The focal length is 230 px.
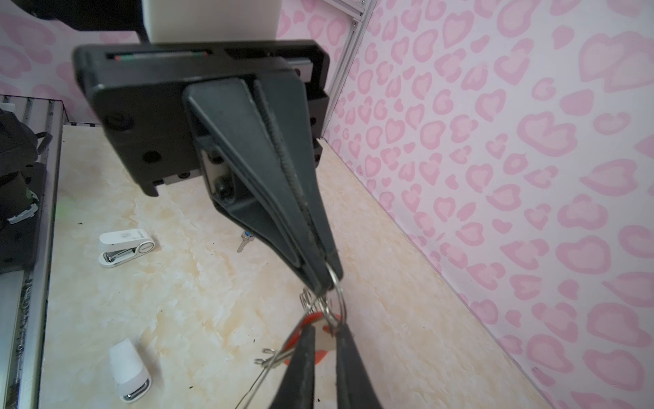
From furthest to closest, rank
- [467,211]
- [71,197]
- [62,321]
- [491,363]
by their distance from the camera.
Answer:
[467,211]
[491,363]
[71,197]
[62,321]

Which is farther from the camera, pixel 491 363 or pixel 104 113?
pixel 491 363

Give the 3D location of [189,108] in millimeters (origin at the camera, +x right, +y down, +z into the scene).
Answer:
(-48, -32, 81)

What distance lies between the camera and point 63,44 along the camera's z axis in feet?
1.536

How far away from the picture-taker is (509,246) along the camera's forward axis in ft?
1.717

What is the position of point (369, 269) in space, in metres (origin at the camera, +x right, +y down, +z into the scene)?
(0.104, 0.140, 0.533)

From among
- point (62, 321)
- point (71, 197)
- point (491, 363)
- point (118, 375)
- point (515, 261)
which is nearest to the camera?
point (118, 375)

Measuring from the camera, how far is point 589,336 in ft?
1.451

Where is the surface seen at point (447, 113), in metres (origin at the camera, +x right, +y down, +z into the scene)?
(0.317, -0.224, 0.595)

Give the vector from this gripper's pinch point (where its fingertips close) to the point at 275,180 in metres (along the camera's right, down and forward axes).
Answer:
(-0.017, -0.059, -0.013)

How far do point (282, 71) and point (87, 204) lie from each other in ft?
1.585

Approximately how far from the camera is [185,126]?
91 mm

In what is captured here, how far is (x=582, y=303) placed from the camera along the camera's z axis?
44.4 cm

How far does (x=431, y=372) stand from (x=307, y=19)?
0.872 meters

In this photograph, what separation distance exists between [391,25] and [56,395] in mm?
956

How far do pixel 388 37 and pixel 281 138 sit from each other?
792 millimetres

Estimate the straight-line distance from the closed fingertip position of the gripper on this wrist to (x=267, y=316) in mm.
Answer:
319

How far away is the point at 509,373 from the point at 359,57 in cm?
90.8

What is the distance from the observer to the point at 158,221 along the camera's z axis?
413 mm

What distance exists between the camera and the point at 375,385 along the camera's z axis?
368 mm

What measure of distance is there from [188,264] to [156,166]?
1.100 ft

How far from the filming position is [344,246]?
1.816 ft

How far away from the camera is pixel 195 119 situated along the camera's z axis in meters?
0.083

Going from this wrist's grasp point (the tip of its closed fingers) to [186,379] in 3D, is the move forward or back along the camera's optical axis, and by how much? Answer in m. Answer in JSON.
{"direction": "forward", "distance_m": 0.192}

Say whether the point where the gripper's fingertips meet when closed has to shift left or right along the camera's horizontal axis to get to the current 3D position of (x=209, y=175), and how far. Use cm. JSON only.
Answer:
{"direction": "left", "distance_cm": 5.2}

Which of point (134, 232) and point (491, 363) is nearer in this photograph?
point (134, 232)

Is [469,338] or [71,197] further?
[469,338]
